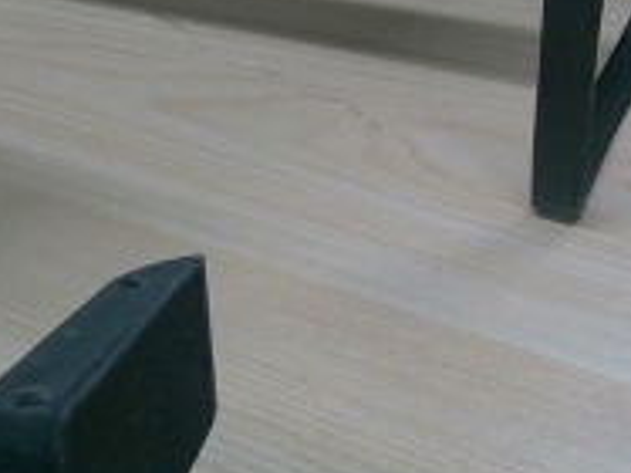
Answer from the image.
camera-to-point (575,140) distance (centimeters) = 11.1
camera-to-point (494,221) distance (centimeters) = 12.6
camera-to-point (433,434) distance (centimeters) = 9.4
